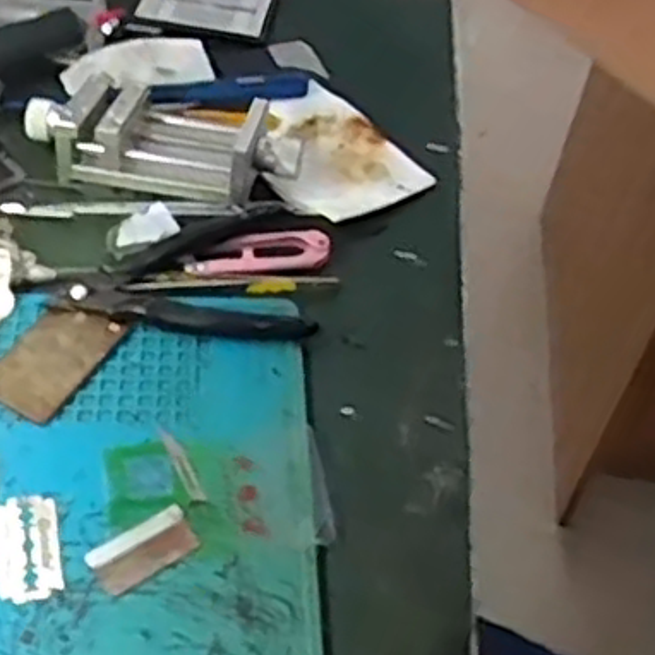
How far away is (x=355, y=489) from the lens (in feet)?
1.350

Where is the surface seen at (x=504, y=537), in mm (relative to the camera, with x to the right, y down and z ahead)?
(223, 264, 1332)

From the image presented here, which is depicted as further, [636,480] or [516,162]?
[636,480]

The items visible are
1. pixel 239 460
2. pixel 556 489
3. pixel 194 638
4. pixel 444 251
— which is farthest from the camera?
pixel 556 489

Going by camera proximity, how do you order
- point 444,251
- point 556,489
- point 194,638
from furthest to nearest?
point 556,489 > point 444,251 > point 194,638

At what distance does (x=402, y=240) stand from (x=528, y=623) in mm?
966

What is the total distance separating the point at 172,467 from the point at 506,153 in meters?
0.701

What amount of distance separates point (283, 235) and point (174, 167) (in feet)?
0.217

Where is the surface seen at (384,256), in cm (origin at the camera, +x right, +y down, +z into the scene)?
(2.8, -3.5, 50.0)

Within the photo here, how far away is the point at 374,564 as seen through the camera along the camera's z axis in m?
0.390

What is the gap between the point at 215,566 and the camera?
382 mm

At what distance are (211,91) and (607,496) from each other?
95.4cm

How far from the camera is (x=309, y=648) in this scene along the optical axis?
0.367 meters

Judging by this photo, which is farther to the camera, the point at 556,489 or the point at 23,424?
the point at 556,489

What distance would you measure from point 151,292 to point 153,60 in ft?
0.586

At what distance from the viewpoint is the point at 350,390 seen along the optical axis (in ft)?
1.465

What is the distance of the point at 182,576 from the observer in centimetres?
37.8

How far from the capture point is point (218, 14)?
0.615m

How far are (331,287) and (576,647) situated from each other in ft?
3.361

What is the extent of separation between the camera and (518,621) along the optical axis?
1358 mm

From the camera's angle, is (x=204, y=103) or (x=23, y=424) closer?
(x=23, y=424)

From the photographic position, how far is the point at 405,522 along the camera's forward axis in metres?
0.405

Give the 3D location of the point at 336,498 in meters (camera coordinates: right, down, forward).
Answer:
(0.003, 0.066, 0.406)
